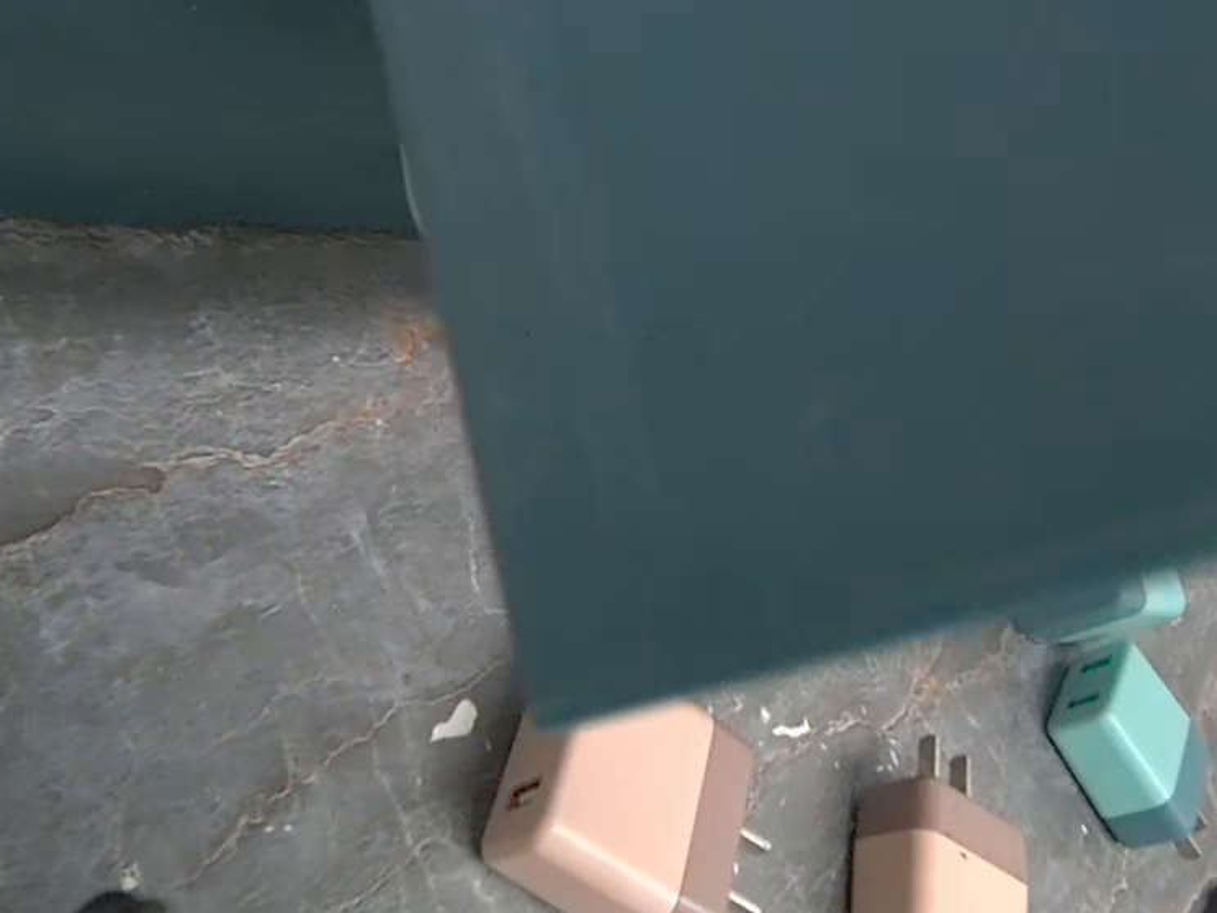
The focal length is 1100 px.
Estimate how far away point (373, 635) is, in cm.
22.1
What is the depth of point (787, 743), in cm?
28.4
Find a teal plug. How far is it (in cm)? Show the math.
Position in the image: (1124, 733)
Endpoints: (1085, 794), (1194, 721)
Span in pixels = √((1194 − 1085)² + (794 − 721)²) = 131 px
Actual span ≈ 4.4 cm
Depth = focal length × actual span ÷ span in pixels = 1100 × 4.4 ÷ 131 = 36.9 cm
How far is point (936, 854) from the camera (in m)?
0.264
